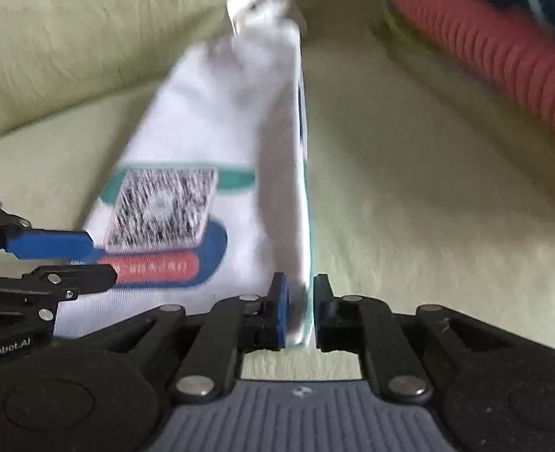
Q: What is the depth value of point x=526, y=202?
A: about 0.223 metres
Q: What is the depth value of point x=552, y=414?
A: about 0.042 metres
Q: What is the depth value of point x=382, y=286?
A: about 0.200 metres
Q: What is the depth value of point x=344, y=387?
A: about 0.060 metres
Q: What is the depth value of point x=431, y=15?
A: about 0.442 metres
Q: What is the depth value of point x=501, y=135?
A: about 0.290 metres
